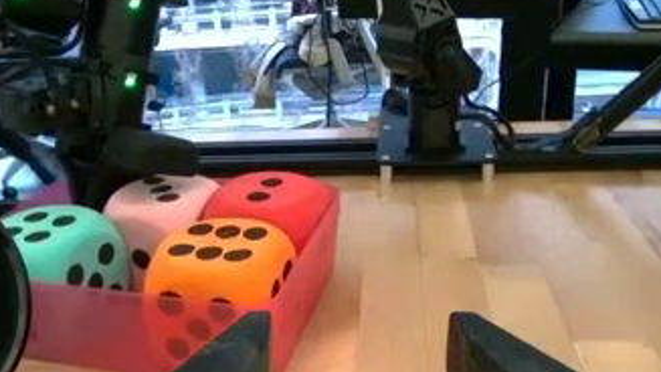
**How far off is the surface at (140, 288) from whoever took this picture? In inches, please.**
19.4 in

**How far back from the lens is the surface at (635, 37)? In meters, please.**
1.096 m

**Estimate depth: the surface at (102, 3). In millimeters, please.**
500 mm

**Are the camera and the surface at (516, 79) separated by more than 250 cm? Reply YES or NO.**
NO

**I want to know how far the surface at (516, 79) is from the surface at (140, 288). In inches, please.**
37.7 in

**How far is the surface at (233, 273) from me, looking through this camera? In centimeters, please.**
38.6 cm

